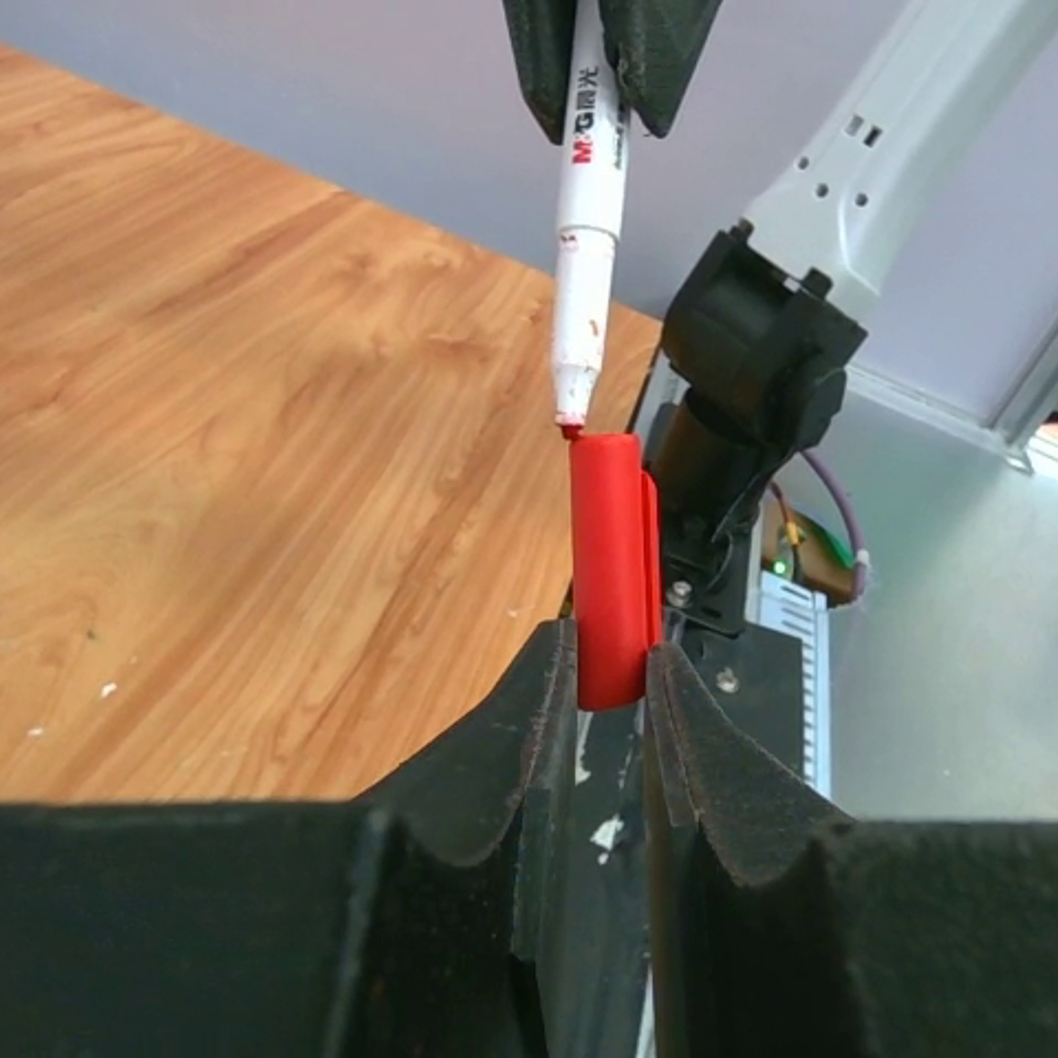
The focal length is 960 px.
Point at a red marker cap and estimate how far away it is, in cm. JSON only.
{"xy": [616, 494], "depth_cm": 14.2}
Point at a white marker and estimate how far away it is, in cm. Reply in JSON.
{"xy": [596, 131], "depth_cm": 14.0}
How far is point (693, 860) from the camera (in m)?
0.067
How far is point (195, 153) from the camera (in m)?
0.666
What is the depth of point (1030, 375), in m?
0.762
